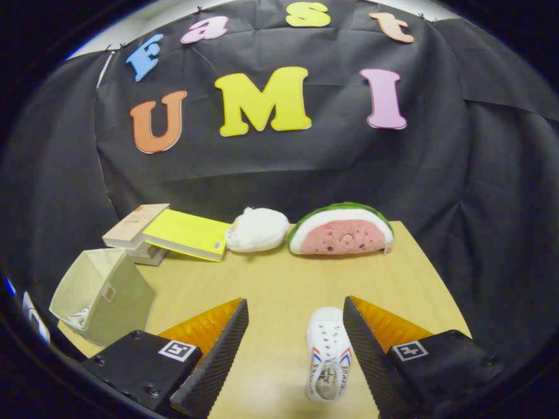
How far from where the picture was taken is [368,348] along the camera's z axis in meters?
0.073

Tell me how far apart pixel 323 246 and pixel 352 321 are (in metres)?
0.418

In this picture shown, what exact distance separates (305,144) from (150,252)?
2.270 ft

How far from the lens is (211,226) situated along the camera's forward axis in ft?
2.143

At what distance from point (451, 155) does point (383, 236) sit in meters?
0.618

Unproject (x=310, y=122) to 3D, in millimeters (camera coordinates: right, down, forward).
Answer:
(109, -375, 688)

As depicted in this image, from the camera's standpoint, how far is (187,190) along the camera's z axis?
2.785 ft

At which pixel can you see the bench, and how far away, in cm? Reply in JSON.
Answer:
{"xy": [274, 282], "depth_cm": 46.3}

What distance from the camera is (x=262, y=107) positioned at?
0.686m

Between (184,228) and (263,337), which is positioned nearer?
(263,337)

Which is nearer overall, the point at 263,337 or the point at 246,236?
the point at 263,337

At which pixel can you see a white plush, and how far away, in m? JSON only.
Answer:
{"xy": [258, 229], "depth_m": 0.553}

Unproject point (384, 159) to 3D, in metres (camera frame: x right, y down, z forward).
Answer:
(0.410, -0.233, 0.701)

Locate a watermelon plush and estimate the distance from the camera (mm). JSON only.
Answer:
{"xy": [342, 231], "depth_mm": 498}

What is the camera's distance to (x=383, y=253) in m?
0.514

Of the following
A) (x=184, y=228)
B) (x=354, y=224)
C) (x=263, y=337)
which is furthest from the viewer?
(x=184, y=228)

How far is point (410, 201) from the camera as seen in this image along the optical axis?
752 millimetres

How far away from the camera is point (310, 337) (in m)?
0.271

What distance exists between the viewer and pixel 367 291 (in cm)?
38.8

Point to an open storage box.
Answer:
[101, 295]

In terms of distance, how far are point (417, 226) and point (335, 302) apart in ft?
2.246
